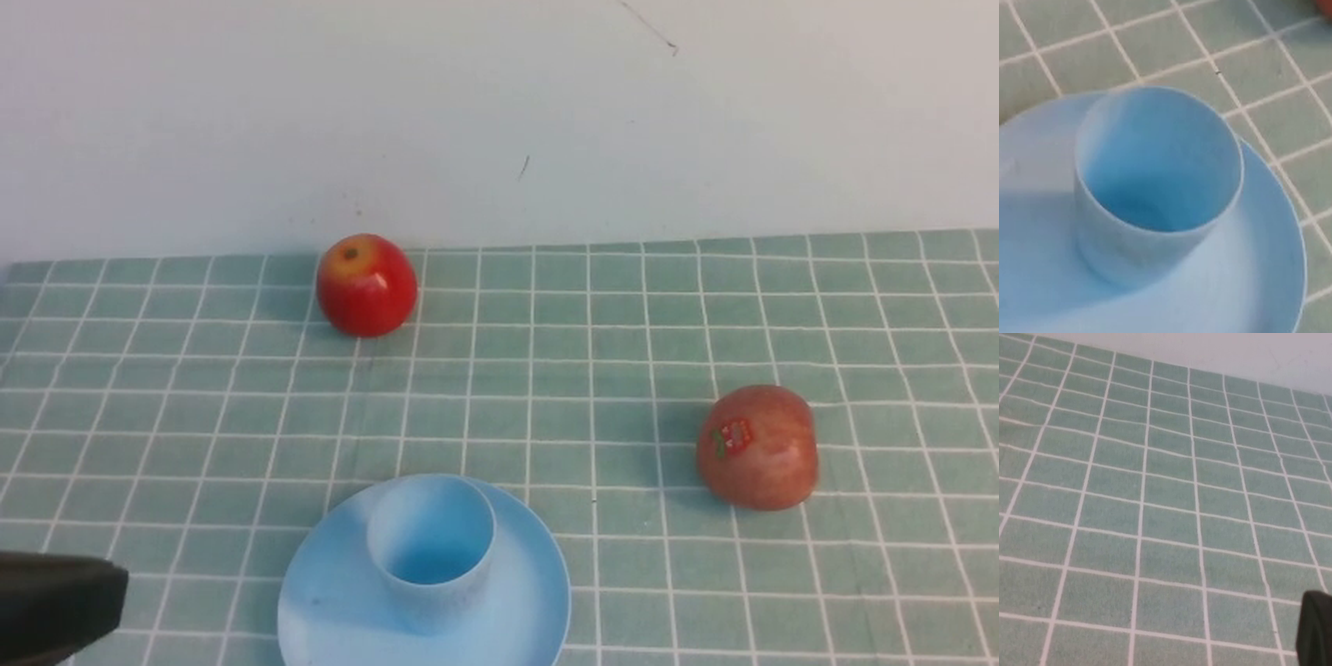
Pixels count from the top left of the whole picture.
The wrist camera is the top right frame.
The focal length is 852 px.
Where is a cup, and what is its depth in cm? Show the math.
Location: (1151, 179)
Endpoints: (1159, 87), (1159, 277)
Size in pixels = 277 - 87 = 190 px
Real size ≈ 9.3 cm
Depth = focal length · real size / size in pixels = 852 · 9.3 / 190 = 41.7 cm
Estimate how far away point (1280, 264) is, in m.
0.447
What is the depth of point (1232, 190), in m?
0.384
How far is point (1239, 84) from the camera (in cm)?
51.0
